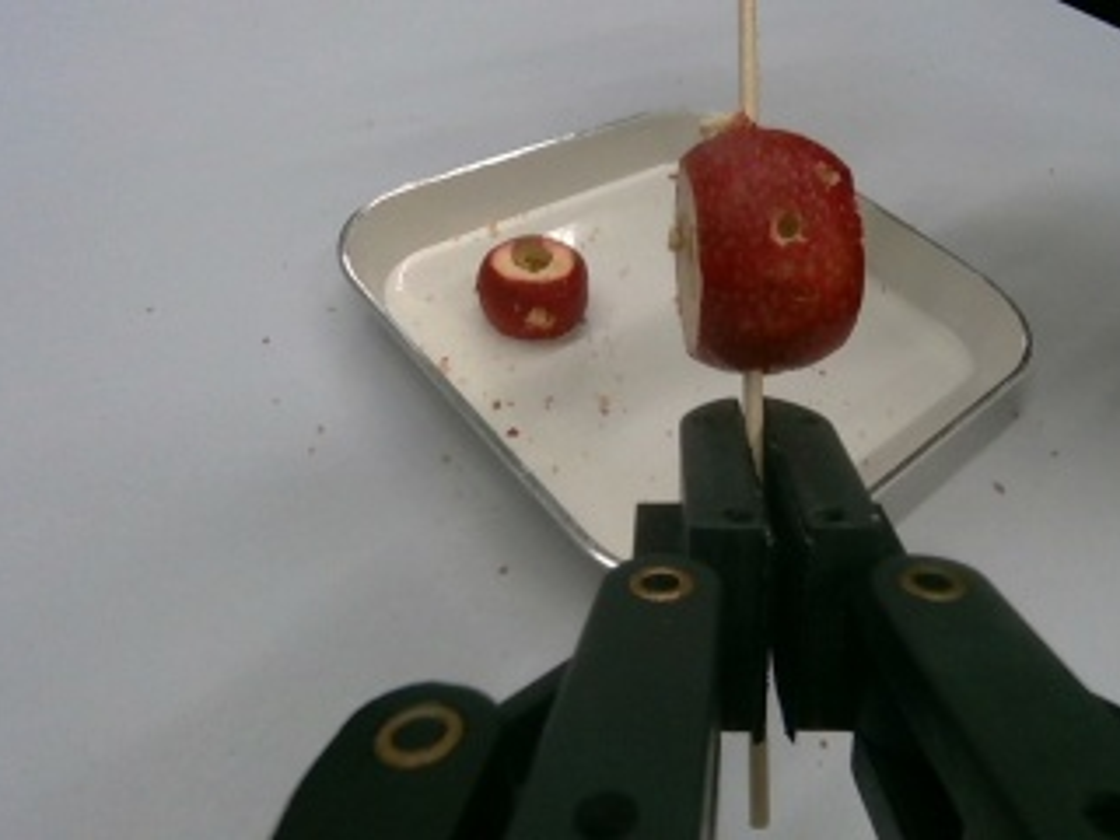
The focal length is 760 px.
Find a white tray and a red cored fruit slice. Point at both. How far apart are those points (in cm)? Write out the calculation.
White tray: at (579, 400), depth ≈ 19.1 cm
Red cored fruit slice: at (530, 271), depth ≈ 20.2 cm
Difference in the image plane ≈ 3.8 cm
Depth difference = 20.2 − 19.1 = 1.1 cm
Total distance = √(difference in the image plane² + depth difference²) = √(3.8² + 1.1²) = 4.0 cm
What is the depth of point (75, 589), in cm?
14.5
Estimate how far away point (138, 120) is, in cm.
24.9
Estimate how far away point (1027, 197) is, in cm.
30.0
